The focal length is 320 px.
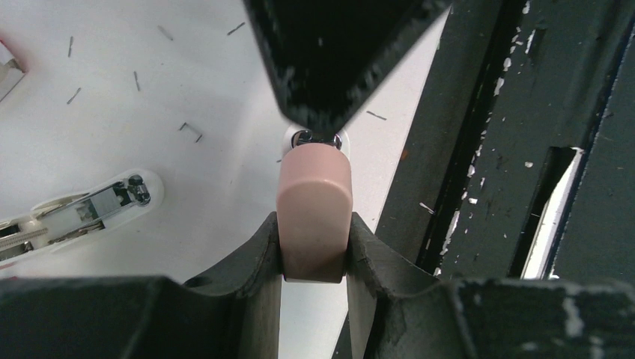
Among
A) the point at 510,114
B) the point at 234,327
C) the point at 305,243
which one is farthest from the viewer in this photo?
the point at 510,114

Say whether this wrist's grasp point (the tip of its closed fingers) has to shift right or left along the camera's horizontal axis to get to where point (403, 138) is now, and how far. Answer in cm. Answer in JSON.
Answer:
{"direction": "right", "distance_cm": 5.2}

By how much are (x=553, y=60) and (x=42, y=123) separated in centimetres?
30.7

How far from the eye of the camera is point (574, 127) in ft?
0.609

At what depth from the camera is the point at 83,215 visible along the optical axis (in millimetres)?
175

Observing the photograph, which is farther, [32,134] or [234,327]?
[32,134]

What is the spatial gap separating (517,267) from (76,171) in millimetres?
269

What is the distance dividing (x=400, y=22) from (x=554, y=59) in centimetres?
19.0

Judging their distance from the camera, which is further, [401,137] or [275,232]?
[401,137]

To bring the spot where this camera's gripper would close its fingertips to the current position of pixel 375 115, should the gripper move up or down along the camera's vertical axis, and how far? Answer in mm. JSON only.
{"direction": "up", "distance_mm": 57}

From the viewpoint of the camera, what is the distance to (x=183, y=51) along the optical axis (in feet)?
0.633

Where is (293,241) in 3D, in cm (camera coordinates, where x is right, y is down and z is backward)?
(-0.8, 1.8, -9.9)

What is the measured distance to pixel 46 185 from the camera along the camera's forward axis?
19.4 cm

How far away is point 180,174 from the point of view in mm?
193

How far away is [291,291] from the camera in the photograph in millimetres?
192

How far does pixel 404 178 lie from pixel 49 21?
0.235 m

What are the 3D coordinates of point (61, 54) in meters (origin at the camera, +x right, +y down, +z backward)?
(-0.158, -0.077, -0.194)

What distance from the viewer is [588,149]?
0.604 feet

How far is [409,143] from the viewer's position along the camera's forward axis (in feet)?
0.631

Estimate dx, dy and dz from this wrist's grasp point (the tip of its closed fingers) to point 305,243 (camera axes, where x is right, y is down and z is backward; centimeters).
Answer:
(-0.2, 0.2, 5.0)

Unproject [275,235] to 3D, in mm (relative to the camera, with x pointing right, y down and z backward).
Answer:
(-16, 19, -116)

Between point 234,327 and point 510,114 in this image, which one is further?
point 510,114

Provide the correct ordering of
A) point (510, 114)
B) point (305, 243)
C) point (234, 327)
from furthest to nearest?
1. point (510, 114)
2. point (305, 243)
3. point (234, 327)

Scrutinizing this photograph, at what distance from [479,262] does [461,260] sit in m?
0.011

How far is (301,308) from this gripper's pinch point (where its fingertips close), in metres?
0.072

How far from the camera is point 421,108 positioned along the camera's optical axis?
0.631 feet
